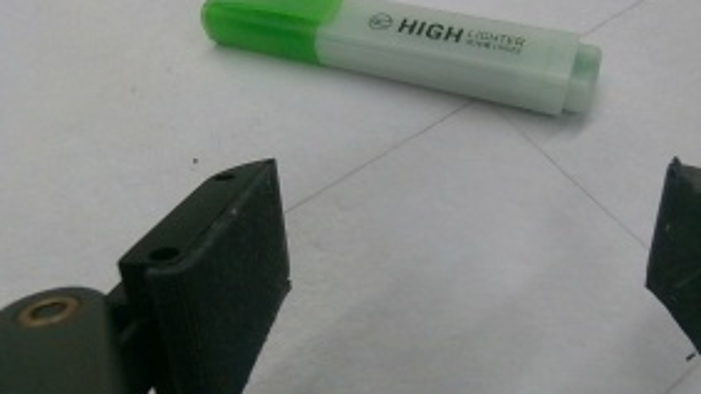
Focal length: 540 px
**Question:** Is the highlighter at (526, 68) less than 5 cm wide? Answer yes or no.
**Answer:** yes

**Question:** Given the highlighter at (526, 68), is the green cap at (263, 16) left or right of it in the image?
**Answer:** left

